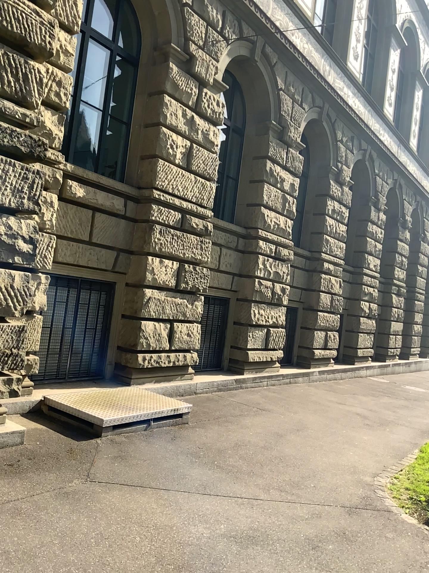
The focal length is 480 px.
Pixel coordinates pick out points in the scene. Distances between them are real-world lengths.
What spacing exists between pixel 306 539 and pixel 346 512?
24.2 inches

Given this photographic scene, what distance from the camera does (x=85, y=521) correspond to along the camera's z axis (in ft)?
10.7

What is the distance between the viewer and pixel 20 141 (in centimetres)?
449

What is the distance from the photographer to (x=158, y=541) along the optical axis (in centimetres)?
313

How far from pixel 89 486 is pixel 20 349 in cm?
154

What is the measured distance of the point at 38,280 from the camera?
15.6 ft

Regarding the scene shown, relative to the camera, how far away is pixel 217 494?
396cm

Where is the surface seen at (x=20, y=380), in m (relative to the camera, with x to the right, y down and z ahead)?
(-1.92, 0.99, 4.72)

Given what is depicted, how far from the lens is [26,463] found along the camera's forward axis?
4.04 meters

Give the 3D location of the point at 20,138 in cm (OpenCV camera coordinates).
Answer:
(-183, -133, 450)

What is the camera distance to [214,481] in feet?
13.8

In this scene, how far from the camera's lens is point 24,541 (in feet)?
9.62

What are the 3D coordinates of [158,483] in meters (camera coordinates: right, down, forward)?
(-0.46, 1.71, 4.00)

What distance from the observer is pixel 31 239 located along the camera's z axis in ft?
15.4
